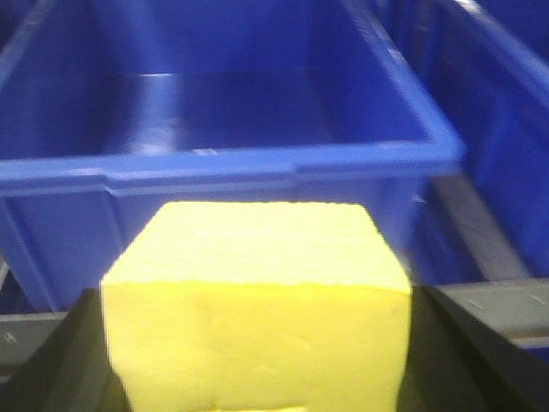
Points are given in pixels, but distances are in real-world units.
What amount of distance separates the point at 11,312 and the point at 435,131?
14.23 inches

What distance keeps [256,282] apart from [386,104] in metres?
0.378

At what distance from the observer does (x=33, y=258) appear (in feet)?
1.149

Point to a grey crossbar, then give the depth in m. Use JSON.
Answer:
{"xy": [504, 303], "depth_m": 0.415}

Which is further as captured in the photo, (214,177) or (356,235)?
(214,177)

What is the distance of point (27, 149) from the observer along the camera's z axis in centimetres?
43.3

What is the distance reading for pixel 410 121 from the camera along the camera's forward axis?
384mm

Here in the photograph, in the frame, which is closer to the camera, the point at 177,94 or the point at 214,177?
the point at 214,177

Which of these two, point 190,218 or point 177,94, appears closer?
point 190,218

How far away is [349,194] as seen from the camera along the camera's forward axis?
34.4 cm

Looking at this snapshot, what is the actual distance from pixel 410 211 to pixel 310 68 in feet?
1.368

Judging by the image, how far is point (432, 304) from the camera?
97 millimetres

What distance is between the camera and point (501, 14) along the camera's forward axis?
0.727 meters

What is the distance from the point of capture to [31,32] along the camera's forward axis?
47.0 centimetres

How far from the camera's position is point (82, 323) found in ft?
0.303

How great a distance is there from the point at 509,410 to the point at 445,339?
0.019m

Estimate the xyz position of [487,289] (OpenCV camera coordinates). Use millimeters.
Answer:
(172, 68, 409)

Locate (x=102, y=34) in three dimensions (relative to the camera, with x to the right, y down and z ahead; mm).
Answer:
(-247, -248, 692)
